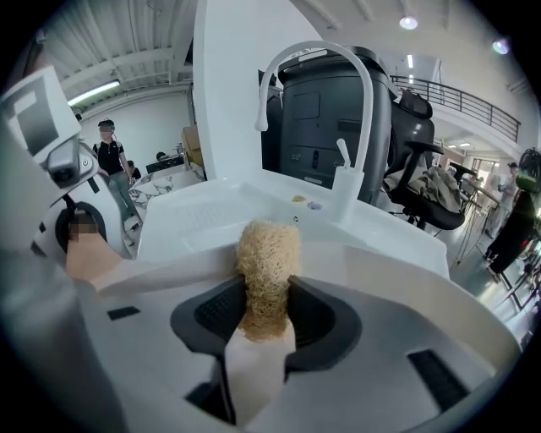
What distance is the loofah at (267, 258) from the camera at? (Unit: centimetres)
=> 8.9 cm
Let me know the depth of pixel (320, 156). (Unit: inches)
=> 21.0 in
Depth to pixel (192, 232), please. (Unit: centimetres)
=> 28.1 cm
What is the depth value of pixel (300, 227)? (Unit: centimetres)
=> 33.0 cm
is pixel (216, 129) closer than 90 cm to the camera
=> Yep
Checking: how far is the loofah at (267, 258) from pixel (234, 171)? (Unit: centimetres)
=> 52.5 cm
